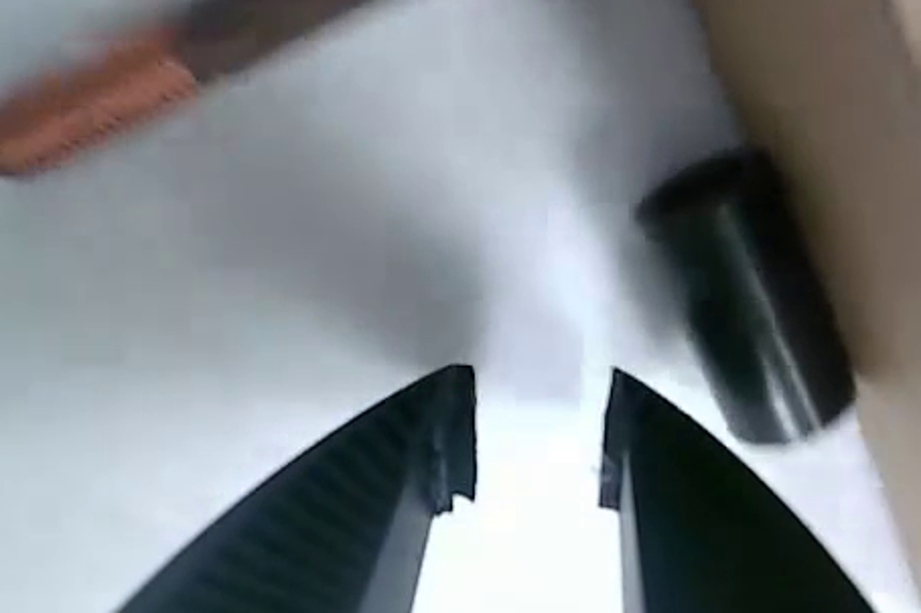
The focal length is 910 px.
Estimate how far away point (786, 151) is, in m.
0.109
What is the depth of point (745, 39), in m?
0.104
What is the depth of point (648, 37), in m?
0.115
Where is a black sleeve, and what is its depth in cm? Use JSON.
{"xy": [749, 297], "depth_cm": 11.4}
